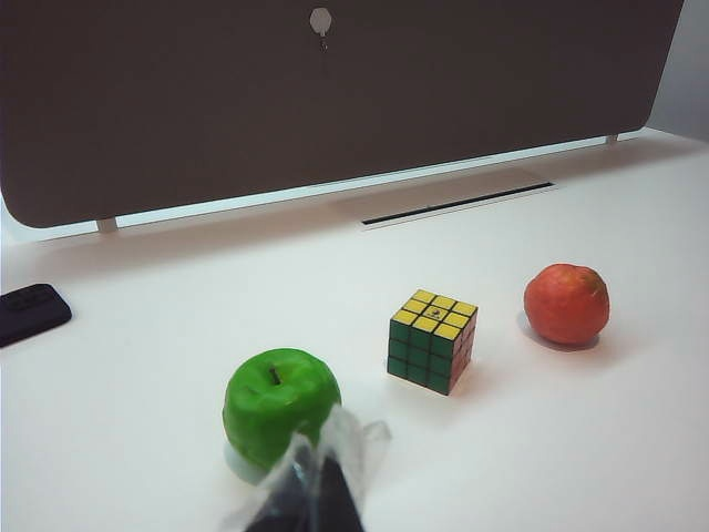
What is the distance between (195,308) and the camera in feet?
1.713

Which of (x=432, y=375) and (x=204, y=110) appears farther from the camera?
(x=204, y=110)

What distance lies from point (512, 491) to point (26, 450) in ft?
1.135

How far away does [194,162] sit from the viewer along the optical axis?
26.75 inches

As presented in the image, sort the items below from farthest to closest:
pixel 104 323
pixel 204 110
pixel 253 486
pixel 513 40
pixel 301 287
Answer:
pixel 513 40
pixel 204 110
pixel 301 287
pixel 104 323
pixel 253 486

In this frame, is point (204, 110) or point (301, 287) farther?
point (204, 110)

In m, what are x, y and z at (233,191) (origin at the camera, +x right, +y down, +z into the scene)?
(-0.188, -0.110, 0.725)

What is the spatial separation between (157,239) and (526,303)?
0.462 m

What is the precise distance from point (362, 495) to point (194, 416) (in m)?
0.150

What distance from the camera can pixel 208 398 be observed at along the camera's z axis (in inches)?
16.24

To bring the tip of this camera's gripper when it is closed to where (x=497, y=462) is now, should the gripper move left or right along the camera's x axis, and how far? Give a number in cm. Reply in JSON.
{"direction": "right", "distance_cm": 10.5}

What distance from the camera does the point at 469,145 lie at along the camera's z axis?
2.949ft

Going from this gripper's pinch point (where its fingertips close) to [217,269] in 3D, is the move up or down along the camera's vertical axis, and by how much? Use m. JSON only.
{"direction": "up", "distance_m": 0.035}

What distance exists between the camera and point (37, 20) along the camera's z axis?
0.529m

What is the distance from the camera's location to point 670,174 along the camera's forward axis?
92.8 cm

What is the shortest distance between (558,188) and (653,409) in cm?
51.2

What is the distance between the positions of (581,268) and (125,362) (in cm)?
42.1

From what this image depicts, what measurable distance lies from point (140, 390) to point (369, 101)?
529 millimetres

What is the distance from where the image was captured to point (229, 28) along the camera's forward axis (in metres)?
0.624

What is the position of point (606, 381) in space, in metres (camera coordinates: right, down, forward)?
(0.210, 0.099, 0.438)

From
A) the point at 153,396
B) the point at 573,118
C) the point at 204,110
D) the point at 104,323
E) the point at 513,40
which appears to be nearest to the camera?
the point at 153,396

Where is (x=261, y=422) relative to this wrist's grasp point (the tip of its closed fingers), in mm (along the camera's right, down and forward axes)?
(-54, 58, 217)

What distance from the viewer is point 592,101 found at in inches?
39.22

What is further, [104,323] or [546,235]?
[546,235]

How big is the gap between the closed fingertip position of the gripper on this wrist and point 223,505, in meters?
0.276

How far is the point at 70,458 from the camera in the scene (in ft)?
1.178

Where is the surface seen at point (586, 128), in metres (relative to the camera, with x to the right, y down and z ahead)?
(0.451, -0.282, 1.025)
